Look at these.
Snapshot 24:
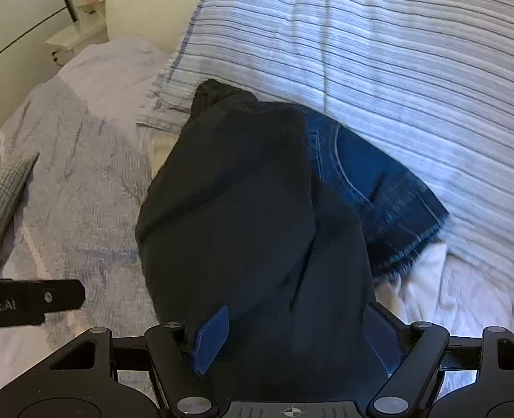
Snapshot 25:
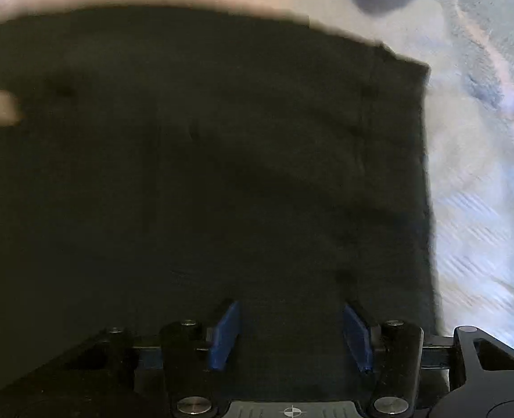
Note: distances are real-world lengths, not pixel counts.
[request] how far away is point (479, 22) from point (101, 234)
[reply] 52.3 centimetres.
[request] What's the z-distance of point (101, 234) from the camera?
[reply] 18.3 centimetres.
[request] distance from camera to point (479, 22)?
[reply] 34.5 centimetres.
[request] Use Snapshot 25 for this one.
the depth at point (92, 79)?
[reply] 25.0 centimetres.
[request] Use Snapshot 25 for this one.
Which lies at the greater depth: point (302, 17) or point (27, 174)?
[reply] Point (302, 17).
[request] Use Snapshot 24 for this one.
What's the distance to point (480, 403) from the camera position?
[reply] 4.7 centimetres.
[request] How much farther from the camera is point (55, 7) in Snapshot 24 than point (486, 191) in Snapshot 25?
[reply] 129.8 centimetres.
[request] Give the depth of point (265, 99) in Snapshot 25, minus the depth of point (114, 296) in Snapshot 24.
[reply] -20.4 centimetres.
